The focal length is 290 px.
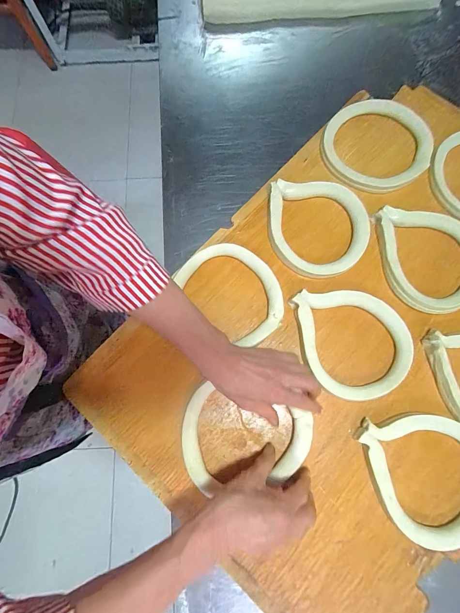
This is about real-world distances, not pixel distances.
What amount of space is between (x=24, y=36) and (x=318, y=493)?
7.699ft

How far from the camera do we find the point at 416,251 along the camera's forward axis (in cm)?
45.9

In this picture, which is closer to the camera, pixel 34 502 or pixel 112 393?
pixel 112 393

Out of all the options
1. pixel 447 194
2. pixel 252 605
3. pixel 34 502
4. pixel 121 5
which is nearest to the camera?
pixel 252 605

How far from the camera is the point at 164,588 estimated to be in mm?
262

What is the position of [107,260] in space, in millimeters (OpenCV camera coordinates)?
(-112, -43, 265)

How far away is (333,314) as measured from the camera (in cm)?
43.6

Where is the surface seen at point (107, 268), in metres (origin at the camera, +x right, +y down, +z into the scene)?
(-0.114, -0.035, 0.267)

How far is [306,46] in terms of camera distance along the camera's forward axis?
1.884ft

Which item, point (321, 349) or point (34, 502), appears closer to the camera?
point (321, 349)

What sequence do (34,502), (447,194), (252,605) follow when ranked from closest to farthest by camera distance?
(252,605) < (447,194) < (34,502)

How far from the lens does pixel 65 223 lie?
0.240m

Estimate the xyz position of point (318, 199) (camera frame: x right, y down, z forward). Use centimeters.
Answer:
(14.7, -17.7, 47.8)

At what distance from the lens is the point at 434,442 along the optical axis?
0.395 m

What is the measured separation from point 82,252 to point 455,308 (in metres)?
0.506

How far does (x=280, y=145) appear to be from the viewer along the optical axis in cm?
51.2

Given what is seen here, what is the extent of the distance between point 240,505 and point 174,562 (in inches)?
3.10

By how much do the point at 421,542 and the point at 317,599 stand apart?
0.147 meters

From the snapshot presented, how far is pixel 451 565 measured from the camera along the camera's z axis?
38.0cm

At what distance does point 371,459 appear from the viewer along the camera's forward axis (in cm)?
37.7

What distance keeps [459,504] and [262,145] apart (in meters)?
0.611

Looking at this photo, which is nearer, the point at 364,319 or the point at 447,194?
the point at 364,319

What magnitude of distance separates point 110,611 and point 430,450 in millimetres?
409
